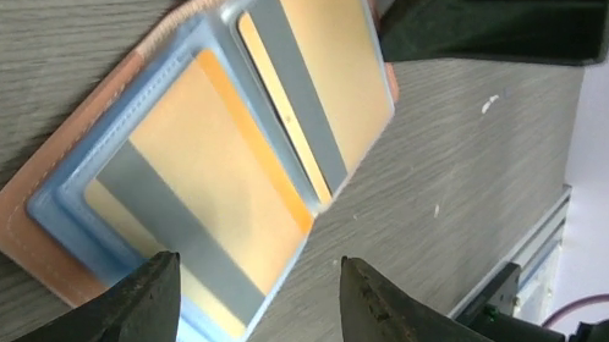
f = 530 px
Q1. How far must the arm move sideways so the gripper is aligned with the card holder near x=218, y=150?
A1. left 12 mm

Q2. What's the remaining forward stroke to the card holder near x=218, y=150?
A2. 29 mm

